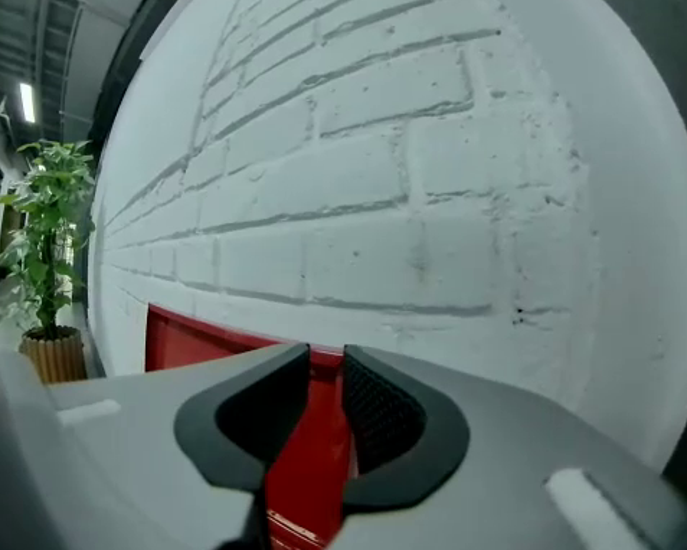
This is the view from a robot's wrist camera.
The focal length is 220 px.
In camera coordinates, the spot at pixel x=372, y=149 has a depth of 0.118 m.
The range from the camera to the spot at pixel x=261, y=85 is 0.162 m.
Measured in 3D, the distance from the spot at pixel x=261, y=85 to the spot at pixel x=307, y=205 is 0.157 m.
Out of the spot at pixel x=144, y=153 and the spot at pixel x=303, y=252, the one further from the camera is the spot at pixel x=144, y=153.
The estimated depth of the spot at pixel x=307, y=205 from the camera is 0.142 m.
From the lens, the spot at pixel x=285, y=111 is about 0.148 m away.
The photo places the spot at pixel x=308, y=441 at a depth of 0.149 m.
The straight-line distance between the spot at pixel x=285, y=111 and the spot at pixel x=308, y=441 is 0.267 m.
